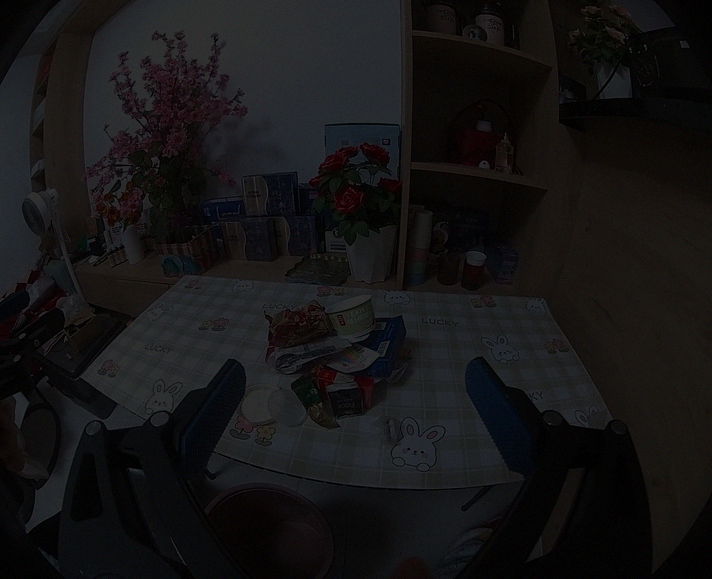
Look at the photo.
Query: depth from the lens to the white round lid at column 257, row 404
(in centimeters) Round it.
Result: 43
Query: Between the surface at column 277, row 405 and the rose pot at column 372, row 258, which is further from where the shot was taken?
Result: rose pot at column 372, row 258
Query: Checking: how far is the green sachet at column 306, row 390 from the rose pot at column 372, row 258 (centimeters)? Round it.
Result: 49
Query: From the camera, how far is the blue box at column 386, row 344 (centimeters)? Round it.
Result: 45
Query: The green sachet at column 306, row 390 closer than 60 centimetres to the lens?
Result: yes
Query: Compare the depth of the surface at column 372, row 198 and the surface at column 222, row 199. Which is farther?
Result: surface at column 222, row 199
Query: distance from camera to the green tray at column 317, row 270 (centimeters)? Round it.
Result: 95
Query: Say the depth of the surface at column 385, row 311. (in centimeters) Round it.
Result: 69
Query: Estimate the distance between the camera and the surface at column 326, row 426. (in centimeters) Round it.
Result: 40
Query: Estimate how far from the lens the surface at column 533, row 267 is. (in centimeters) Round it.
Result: 71
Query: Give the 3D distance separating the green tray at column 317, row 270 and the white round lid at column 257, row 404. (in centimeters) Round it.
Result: 59
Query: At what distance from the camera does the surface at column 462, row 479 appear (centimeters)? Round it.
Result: 30
